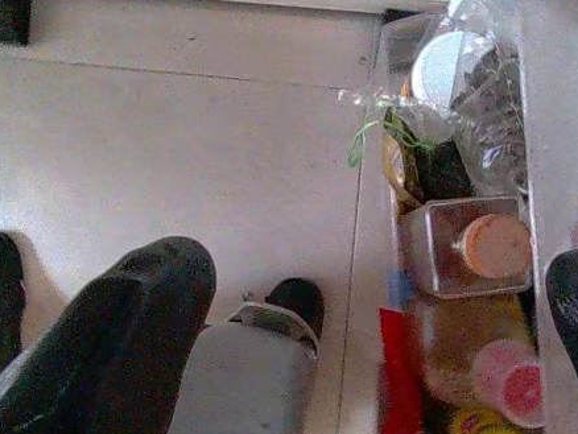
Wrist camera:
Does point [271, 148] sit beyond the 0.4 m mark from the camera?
yes
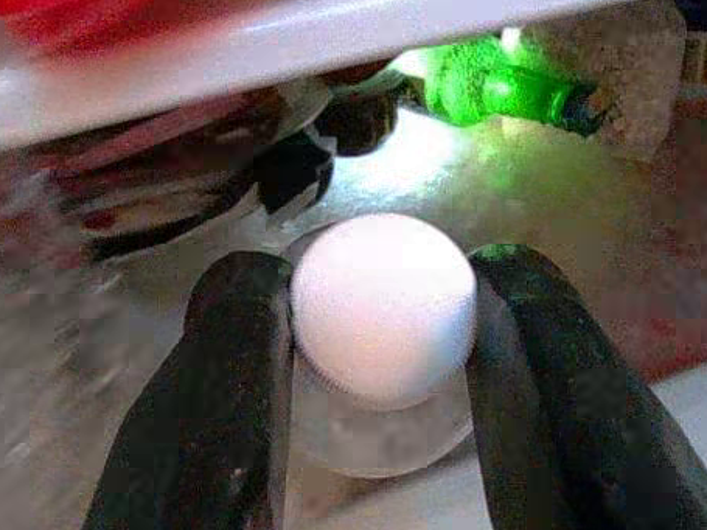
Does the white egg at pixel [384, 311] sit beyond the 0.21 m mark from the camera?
no
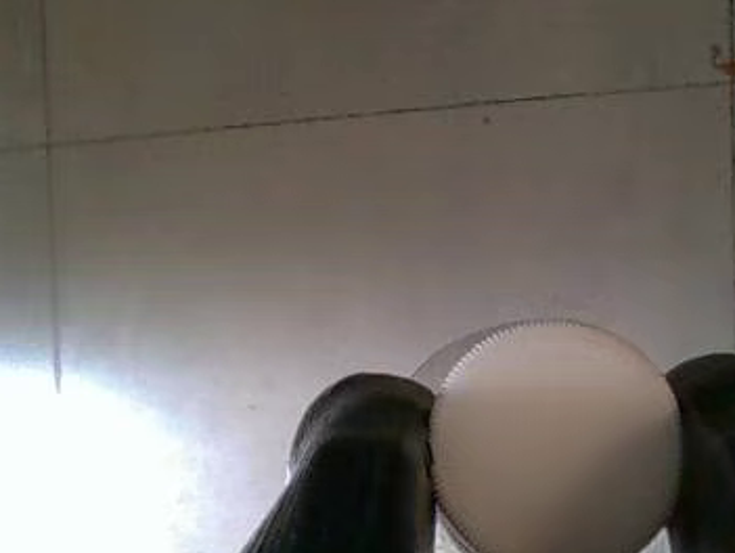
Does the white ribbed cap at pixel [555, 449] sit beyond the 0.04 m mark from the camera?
yes
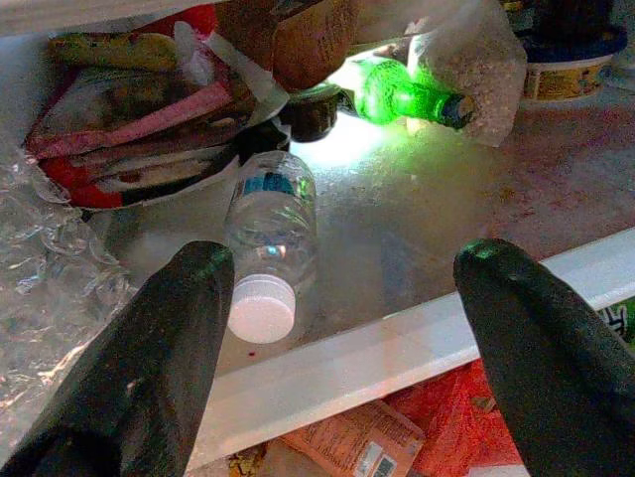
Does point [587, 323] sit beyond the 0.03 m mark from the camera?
yes
